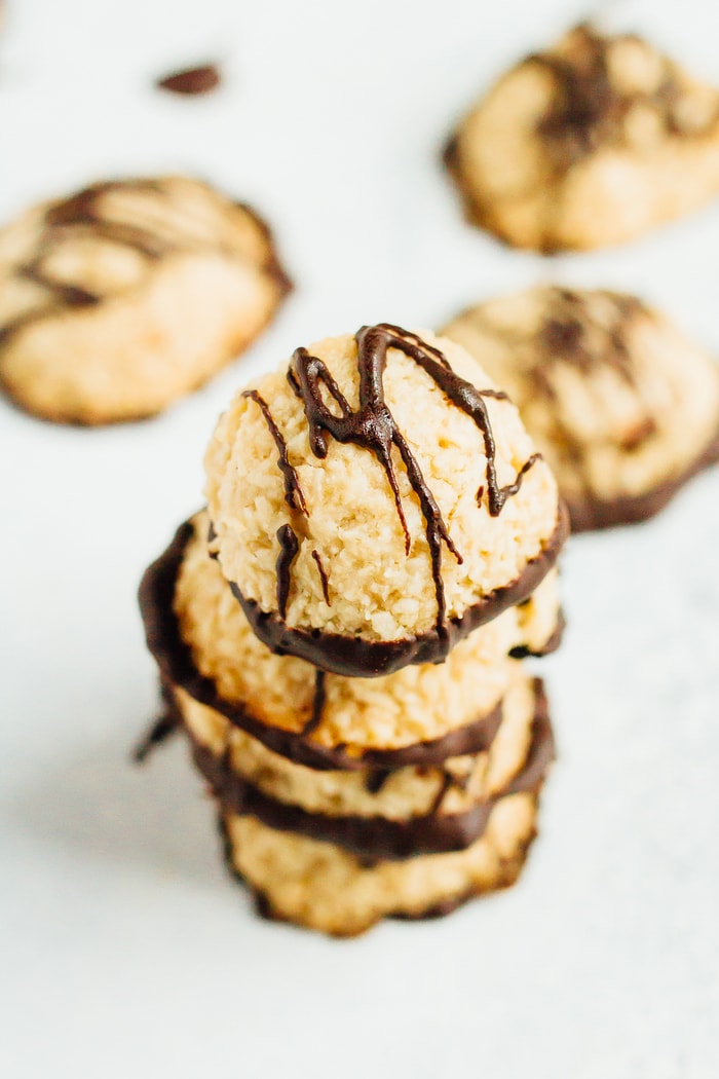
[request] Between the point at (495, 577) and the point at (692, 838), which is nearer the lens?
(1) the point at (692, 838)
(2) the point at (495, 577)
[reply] 2
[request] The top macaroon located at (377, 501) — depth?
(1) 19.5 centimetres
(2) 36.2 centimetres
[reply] 1
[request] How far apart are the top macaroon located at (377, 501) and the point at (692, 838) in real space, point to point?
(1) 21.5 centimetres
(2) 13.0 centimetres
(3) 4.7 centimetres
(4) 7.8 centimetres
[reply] 2
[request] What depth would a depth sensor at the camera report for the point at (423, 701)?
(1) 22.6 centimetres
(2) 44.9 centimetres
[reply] 1
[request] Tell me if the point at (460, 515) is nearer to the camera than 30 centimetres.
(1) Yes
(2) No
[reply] 1
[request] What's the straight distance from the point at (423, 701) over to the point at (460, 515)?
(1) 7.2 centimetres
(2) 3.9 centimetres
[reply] 2
